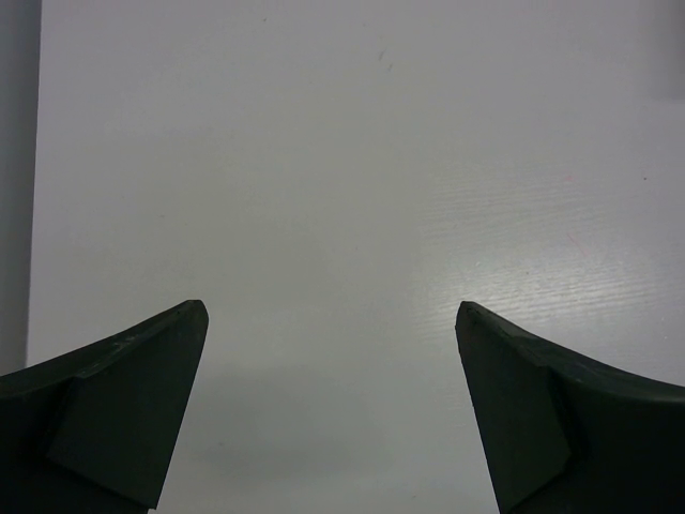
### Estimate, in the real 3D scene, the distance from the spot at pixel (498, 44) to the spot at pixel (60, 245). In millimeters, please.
approx 451 millimeters

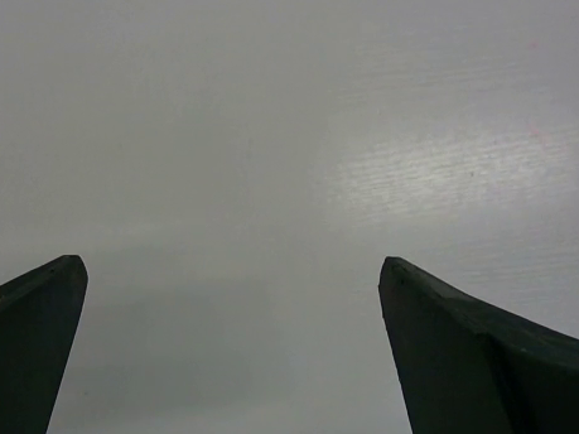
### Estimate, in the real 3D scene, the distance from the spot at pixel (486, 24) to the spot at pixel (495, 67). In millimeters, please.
approx 29 millimeters

